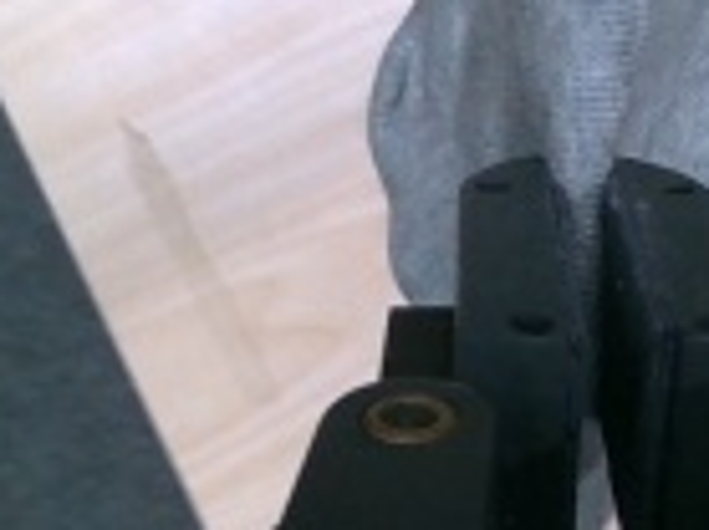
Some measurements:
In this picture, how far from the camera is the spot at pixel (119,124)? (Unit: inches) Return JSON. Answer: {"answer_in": 13.0}
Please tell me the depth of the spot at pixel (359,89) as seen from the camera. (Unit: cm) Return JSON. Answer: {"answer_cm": 31.5}
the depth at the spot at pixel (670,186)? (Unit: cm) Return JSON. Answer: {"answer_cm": 11.7}
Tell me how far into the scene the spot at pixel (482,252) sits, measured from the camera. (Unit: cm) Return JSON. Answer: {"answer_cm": 9.8}
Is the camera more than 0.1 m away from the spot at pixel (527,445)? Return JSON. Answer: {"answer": false}
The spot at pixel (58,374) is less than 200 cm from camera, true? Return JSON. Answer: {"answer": true}
